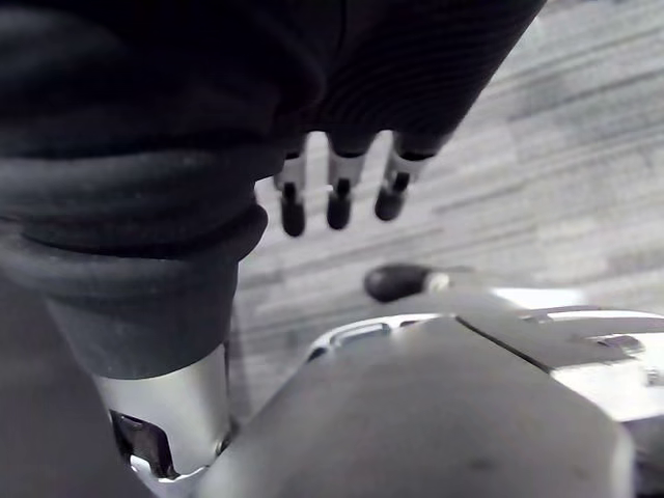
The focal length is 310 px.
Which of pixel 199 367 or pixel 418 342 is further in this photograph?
pixel 418 342

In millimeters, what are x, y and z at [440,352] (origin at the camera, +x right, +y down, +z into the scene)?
(43, 33, 115)

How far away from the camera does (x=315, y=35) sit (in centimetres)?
5.4

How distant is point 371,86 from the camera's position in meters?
0.078

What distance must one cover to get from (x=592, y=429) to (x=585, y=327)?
0.060 meters

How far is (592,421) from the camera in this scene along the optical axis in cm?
9.5

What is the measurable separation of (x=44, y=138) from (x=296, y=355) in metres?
0.618

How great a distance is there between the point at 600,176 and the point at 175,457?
25.33 inches

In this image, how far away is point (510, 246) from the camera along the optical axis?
51.7 cm

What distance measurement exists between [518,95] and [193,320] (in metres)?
0.637

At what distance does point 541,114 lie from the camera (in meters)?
0.507

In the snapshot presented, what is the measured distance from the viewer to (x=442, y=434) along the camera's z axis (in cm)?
6.8

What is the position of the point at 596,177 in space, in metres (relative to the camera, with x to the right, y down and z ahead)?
(0.424, -0.130, 0.484)

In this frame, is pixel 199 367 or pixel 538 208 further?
pixel 538 208

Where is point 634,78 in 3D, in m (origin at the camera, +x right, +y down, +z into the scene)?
(0.480, -0.283, 0.470)

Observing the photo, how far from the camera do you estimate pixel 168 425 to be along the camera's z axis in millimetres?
69

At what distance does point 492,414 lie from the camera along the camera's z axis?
0.264 feet

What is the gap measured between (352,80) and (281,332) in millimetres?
597

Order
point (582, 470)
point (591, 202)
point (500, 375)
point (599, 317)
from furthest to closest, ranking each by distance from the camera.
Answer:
point (591, 202) > point (599, 317) > point (500, 375) > point (582, 470)

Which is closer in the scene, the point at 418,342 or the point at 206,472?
the point at 206,472

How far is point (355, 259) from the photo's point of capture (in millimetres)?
591

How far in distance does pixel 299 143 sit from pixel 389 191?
0.077 metres

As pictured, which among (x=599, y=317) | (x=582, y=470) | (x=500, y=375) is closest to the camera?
(x=582, y=470)
